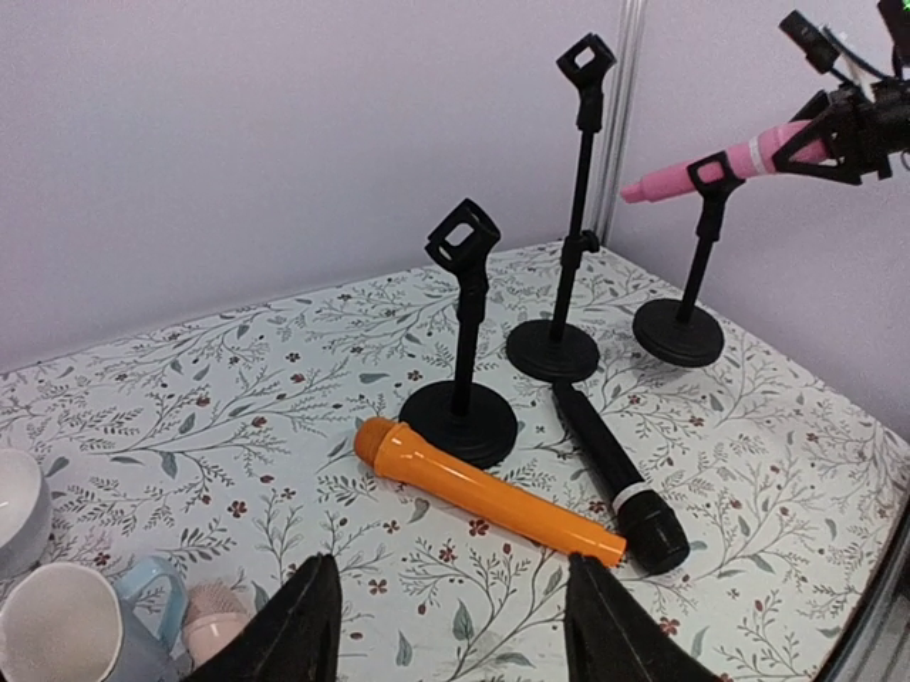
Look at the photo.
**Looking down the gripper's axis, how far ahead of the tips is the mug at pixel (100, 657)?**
about 0.027 m

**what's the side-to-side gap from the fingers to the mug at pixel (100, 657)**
left 0.209 m

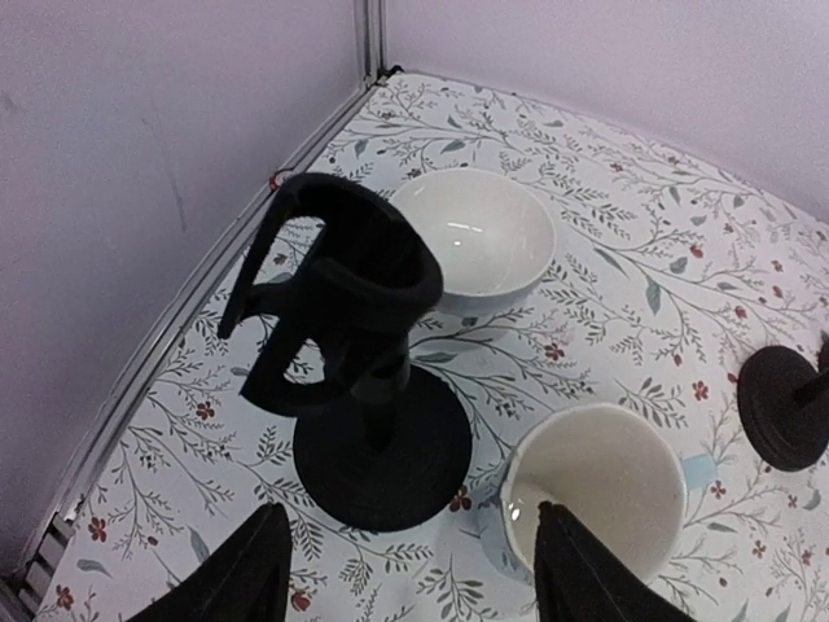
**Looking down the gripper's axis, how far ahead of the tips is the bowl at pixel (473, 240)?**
about 0.252 m

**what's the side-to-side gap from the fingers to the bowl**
right 0.045 m

